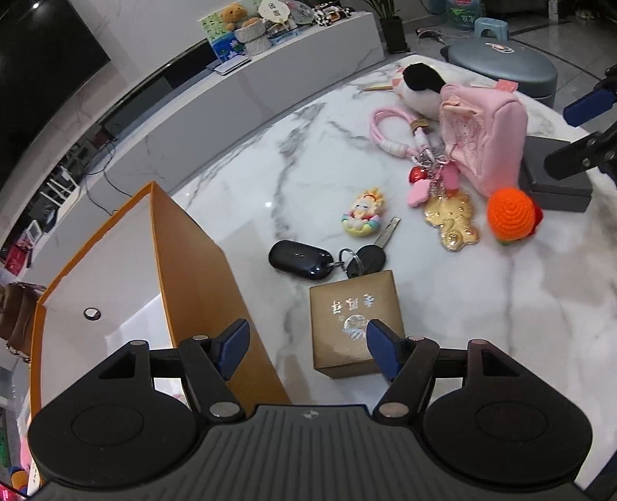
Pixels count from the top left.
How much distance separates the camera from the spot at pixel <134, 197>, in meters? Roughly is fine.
~0.22 meters.
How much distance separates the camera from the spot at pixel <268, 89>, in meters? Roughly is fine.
~1.13 meters.
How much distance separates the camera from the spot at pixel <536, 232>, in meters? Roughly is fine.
~0.19 meters.
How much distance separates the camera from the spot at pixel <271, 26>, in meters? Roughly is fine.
~1.02 meters.
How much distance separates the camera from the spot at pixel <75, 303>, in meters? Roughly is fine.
~0.24 meters.
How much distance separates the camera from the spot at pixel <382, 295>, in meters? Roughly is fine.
~0.17 meters.
